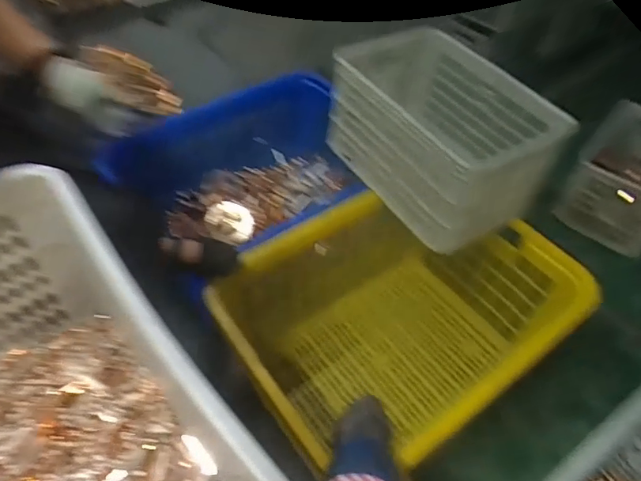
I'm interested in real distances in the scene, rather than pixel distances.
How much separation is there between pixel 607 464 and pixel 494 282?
1.646 ft

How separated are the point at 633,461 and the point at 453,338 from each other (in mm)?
524

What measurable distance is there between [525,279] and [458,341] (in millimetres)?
329

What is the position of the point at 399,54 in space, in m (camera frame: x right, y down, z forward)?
(0.199, -0.467, 1.213)

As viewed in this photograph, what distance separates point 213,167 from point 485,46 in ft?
3.77

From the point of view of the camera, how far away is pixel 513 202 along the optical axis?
103.6cm

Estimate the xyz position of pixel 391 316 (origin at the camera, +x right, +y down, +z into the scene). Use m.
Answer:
(0.227, 0.244, 1.542)

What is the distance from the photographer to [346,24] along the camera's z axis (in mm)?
2463

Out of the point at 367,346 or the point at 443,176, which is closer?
the point at 443,176

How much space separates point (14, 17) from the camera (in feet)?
2.39

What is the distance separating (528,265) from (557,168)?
0.55m

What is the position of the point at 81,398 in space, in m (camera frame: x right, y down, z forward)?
(-0.298, 0.197, 0.603)

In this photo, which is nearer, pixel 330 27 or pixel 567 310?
pixel 567 310

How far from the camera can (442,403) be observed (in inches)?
53.05

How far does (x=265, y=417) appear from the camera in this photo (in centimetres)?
130.9

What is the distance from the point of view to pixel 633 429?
1.14 metres

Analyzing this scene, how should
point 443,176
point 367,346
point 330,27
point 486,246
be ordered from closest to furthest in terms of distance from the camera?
point 443,176 < point 486,246 < point 367,346 < point 330,27

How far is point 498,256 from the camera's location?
52.12 inches

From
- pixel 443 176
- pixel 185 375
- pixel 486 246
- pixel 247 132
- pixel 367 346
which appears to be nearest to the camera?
pixel 185 375

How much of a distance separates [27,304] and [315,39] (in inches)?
86.35

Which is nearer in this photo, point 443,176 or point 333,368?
point 443,176

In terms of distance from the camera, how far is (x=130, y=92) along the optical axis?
2.336 feet

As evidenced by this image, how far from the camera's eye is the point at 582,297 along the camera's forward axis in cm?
102.2
